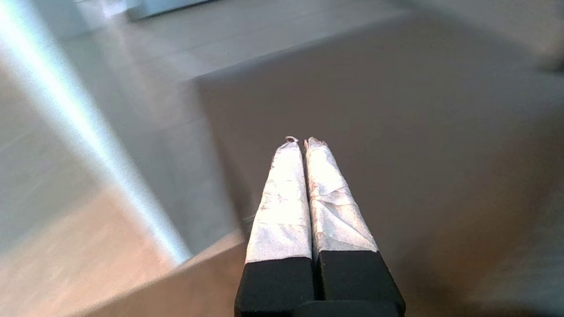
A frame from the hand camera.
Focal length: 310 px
Input: What is the depth value of the surface at (288, 39)? Reply in plain English.
Output: That's 1761 millimeters.
Input: Straight-line distance, the surface at (192, 179) to the surface at (62, 164)? Reply in plain English.
Output: I'd say 520 millimeters.
Input: Depth of the surface at (250, 11) from the viewer? Reply in plain English.
Output: Roughly 2047 millimeters from the viewpoint.
Input: What distance separates the surface at (65, 209) from the camera? Reply in plain English.
Output: The camera is 997 millimeters from the surface at (65, 209).
Input: The surface at (192, 179) and the surface at (103, 261): which of them is farther from the lens? Reply in plain English.
Output: My answer is the surface at (192, 179).
Input: What's the depth of the surface at (62, 164) in this frame? Reply in plain English.
Output: 1140 millimeters, roughly.
Input: How far are the surface at (103, 261) and the surface at (65, 209) from each other? Reply in plain English.
Output: They're about 273 millimeters apart.
Input: What distance separates the surface at (52, 157) from the camera? Reply in plain English.
Output: Roughly 1166 millimeters from the viewpoint.
